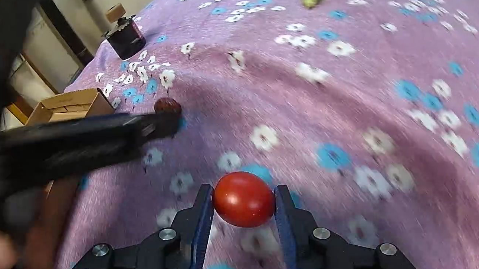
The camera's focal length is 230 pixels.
In reality, the red tomato near (243, 200) is 3.2 cm wide.
Ranking the red tomato near (243, 200) and the flowery purple cloth near (410, 55) by depth, the farther comes out as the flowery purple cloth.
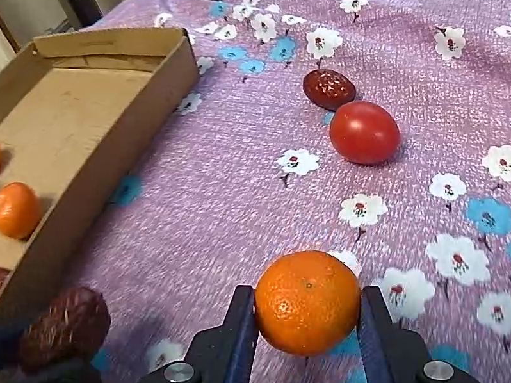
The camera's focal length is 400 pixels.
In reality, the orange near (307, 293) is 3.0 cm wide.
Ranking the orange near (307, 293) and the tomato near (364, 132) by depth, the farther comes out as the tomato.
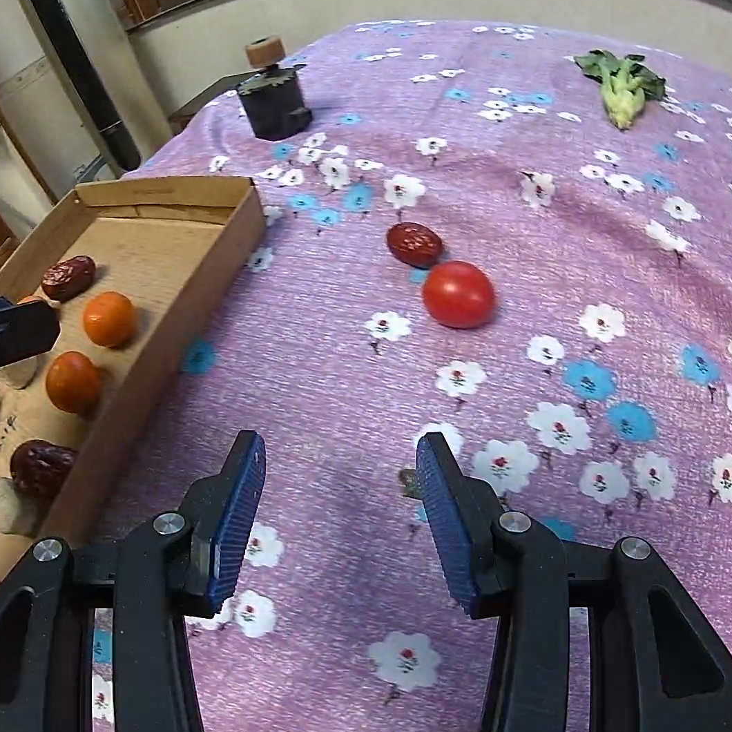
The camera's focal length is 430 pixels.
Ranking the flowery purple cloth near (670, 379) and the tangerine near (71, 376) by depth, the farther comes out as the tangerine.
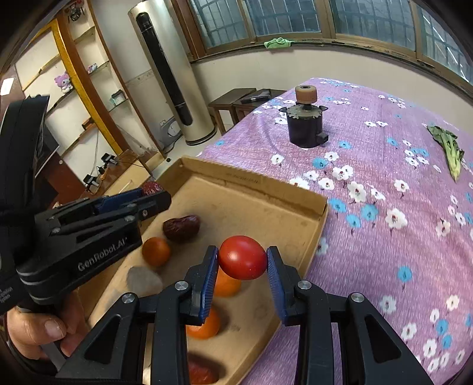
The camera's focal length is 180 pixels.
Ranking the orange near (210, 326) and the flowery purple cloth near (373, 177) by depth, the farther comes out as the flowery purple cloth.
